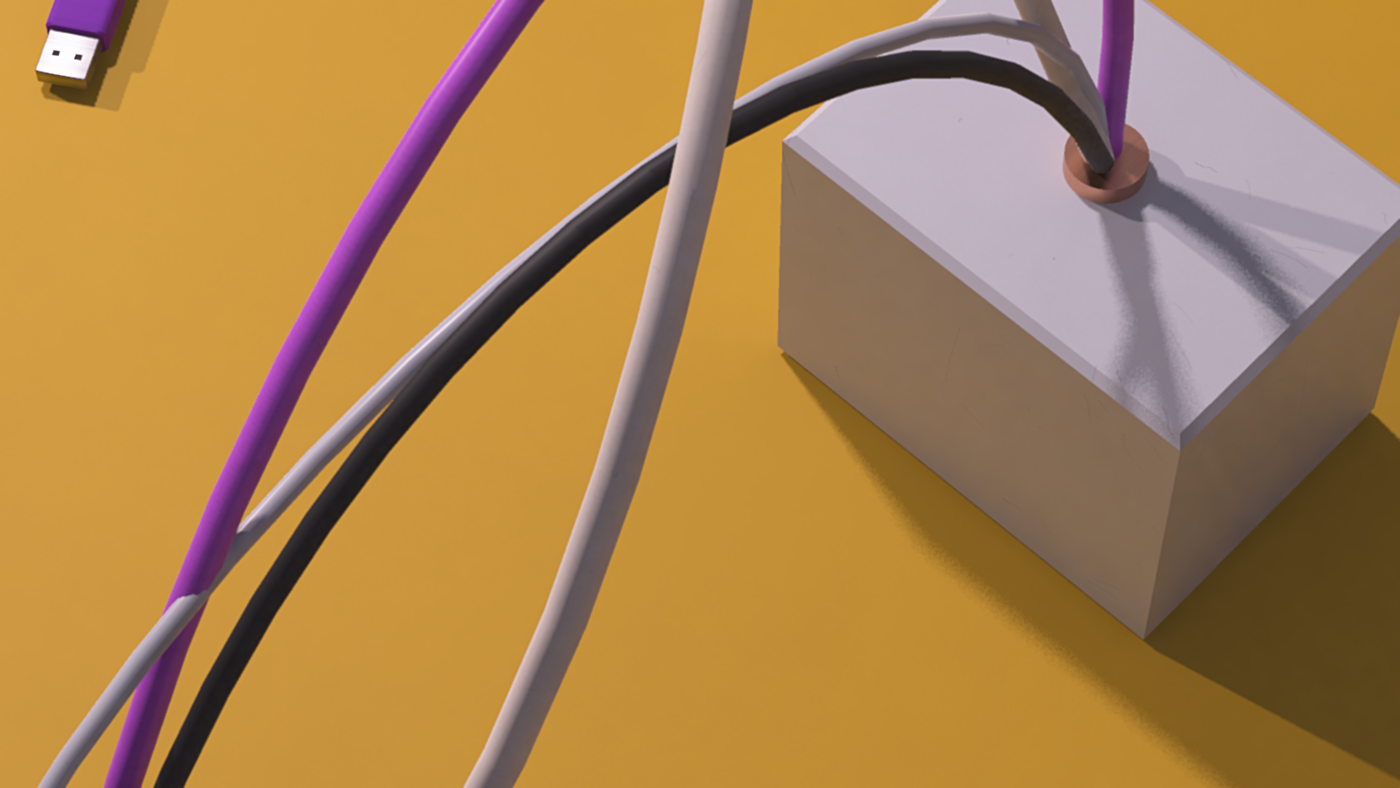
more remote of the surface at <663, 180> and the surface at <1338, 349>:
The surface at <1338, 349>.
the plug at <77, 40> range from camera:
37.6 in.
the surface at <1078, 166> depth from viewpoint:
32.9 in.
